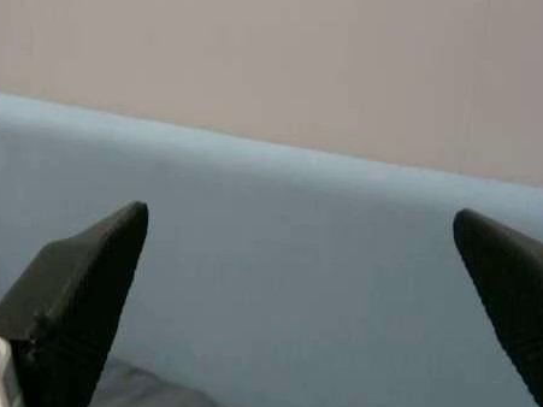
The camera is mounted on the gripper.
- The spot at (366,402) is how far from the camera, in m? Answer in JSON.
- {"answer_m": 0.672}
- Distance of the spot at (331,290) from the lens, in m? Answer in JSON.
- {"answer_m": 0.665}
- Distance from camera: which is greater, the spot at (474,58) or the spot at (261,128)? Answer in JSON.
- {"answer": "spot at (261,128)"}
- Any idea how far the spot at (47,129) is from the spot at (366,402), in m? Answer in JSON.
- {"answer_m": 0.721}
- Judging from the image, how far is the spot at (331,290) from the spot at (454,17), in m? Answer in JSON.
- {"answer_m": 0.409}
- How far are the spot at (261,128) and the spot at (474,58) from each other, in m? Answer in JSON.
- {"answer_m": 0.392}
